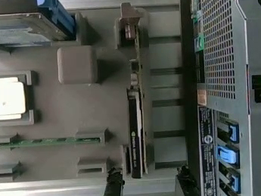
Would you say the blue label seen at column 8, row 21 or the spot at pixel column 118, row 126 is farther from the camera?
spot at pixel column 118, row 126
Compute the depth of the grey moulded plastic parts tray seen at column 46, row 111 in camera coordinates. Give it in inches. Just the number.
14.6
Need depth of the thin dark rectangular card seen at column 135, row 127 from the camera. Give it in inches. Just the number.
11.7
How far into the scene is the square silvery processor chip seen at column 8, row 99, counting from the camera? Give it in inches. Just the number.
13.9
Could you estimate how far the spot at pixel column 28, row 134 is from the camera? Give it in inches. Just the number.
14.7
